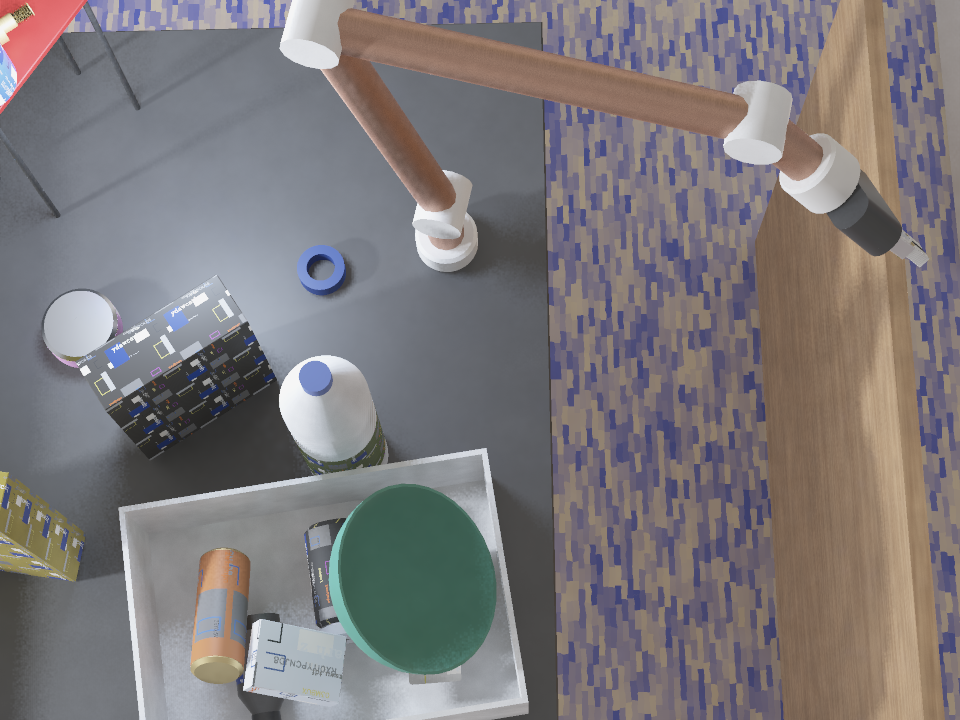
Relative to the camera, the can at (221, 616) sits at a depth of 1.74 m.
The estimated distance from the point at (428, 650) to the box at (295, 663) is 0.13 m.
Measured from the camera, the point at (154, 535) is 1.87 m away.
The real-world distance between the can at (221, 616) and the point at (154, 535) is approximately 0.18 m.
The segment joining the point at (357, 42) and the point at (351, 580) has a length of 0.54 m.
